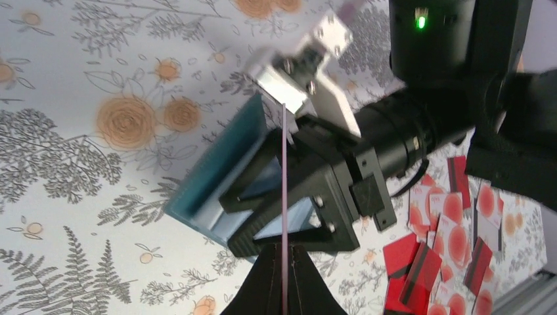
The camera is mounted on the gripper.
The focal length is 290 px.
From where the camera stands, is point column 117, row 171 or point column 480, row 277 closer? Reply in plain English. Pretty sure it's point column 117, row 171.
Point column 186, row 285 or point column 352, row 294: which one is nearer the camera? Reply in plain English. Point column 186, row 285 sits closer.
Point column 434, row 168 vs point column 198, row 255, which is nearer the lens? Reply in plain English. I'd say point column 198, row 255.
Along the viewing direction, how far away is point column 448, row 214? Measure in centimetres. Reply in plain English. Close to 41.9cm.
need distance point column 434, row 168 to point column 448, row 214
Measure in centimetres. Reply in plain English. They're about 7.1cm apart.
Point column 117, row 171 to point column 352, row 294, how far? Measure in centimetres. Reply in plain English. 27.1cm or so.
